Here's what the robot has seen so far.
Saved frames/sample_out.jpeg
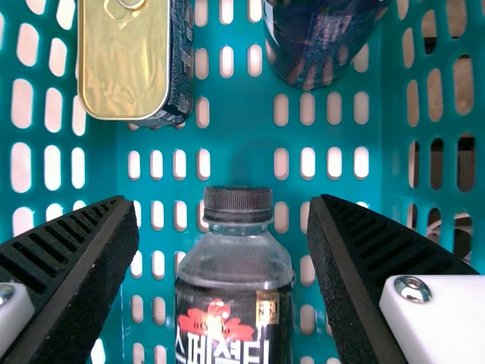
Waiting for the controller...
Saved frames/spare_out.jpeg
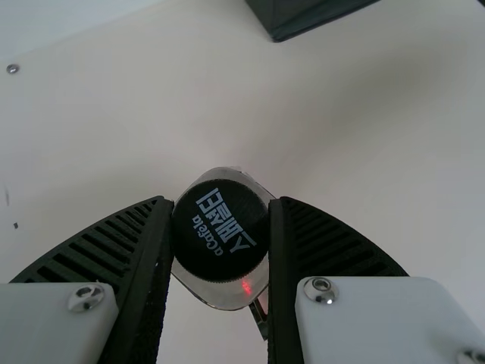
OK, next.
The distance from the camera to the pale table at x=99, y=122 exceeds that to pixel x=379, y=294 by 28.3 cm.
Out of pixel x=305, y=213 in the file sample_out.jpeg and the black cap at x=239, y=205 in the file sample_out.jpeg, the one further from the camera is pixel x=305, y=213 in the file sample_out.jpeg.
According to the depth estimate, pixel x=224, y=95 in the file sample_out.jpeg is 21.2 cm from the camera.
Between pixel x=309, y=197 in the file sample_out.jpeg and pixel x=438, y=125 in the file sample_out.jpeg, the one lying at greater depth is pixel x=309, y=197 in the file sample_out.jpeg.
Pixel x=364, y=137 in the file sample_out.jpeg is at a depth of 20.1 cm.
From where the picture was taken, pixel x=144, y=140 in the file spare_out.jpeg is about 34.1 cm away.
